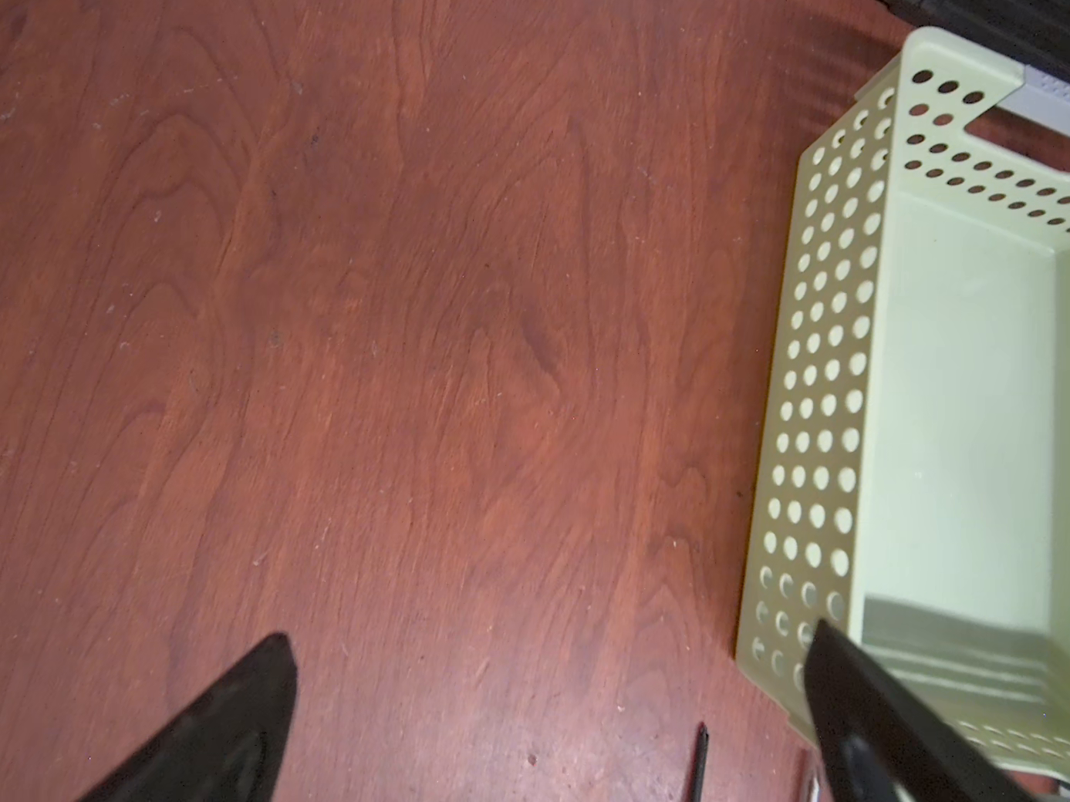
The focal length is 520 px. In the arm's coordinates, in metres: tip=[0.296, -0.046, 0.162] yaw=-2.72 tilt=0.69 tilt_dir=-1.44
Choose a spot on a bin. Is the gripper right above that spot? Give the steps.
Bin: pixel (964, 398)
Spot straight below the gripper: (485, 524)
Offset right in the picture ≈ 0.276 m
Offset up in the picture ≈ 0.057 m
Picture right, in the arm's axes = (cos(yaw), sin(yaw)) = (cos(-2.72), sin(-2.72)) = (-0.912, -0.409)
Picture up, in the arm's axes = (-sin(yaw), cos(yaw)) = (0.409, -0.912)
Move = offset right × picture right + offset up × picture up = 0.276 × (-0.912, -0.409) + 0.057 × (0.409, -0.912) = (-0.228, -0.165) m
Goal = tip + move = (0.296, -0.046) + (-0.228, -0.165) = (0.068, -0.211) m
Distance to move = √((-0.228)² + (-0.165)²) = 0.281 m
Lined up (within 0.02 m)? 0.281 ≥ 0.02, so no
